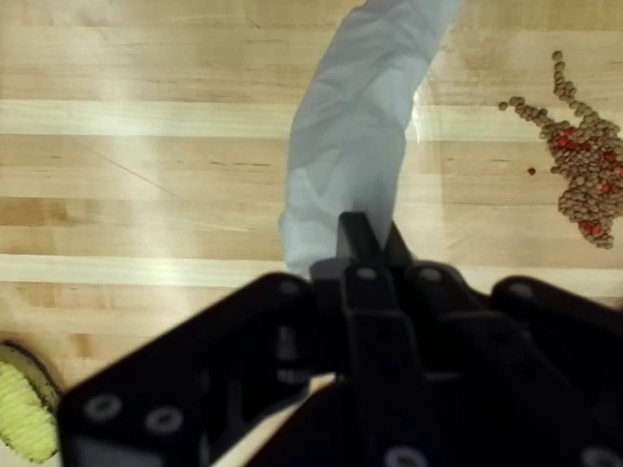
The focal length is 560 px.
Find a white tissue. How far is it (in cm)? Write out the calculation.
Pixel: (351, 119)
Endpoints: (311, 80), (411, 114)
Apparent size = sqrt((411 - 311)**2 + (114 - 80)**2) = 106 px
Physical size ~ 3.4 cm
Distance from the camera = focal length * physical size / apparent size = 560 * 3.4 / 106 = 18.0 cm
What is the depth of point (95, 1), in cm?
37.7
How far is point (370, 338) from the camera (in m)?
0.097
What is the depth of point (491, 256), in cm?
44.4
